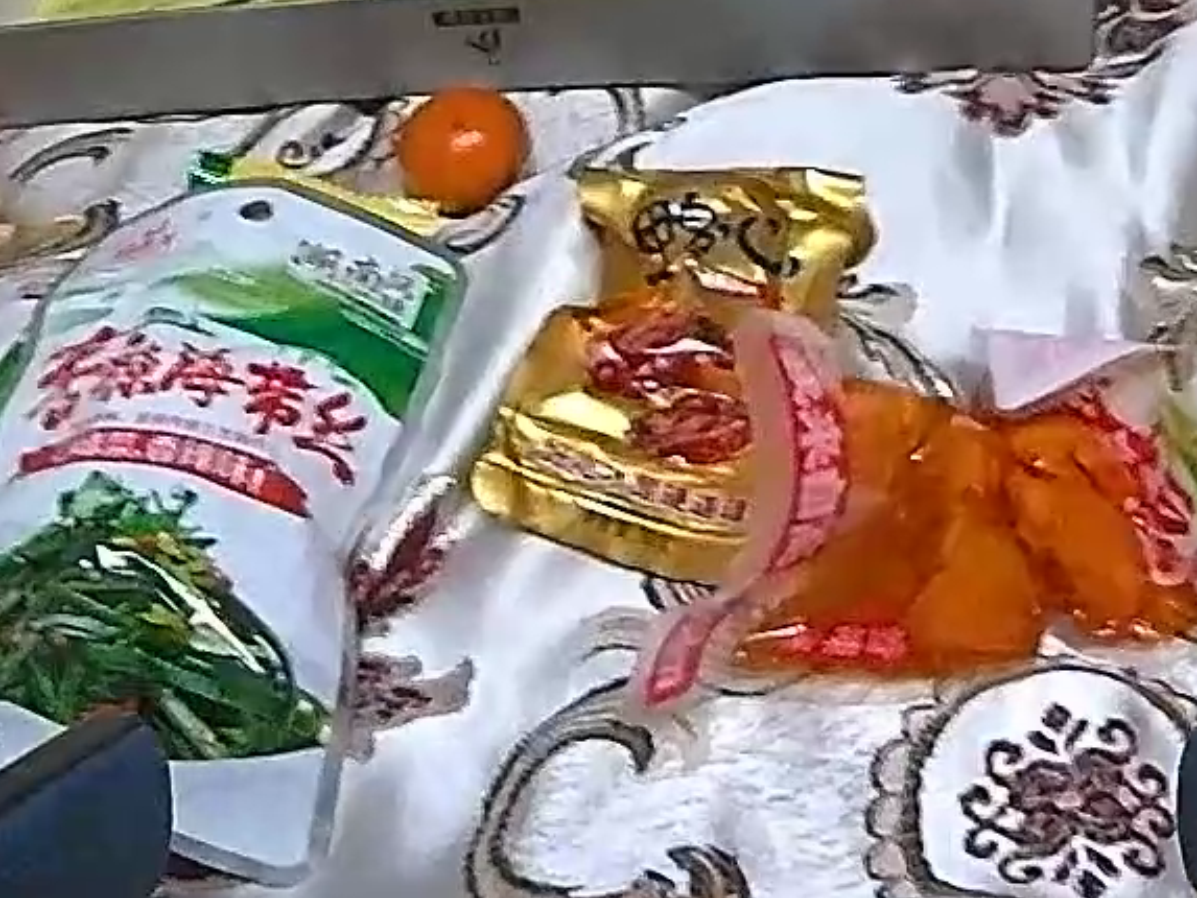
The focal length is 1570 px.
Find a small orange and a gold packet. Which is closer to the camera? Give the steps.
Small orange: at (464, 149), depth: about 38.8 cm
Gold packet: at (615, 441), depth: about 30.5 cm
Compare the depths: 30.5 < 38.8
Closer: gold packet
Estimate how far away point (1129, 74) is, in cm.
39.4
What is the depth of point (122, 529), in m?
0.27
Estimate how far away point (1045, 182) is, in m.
0.35
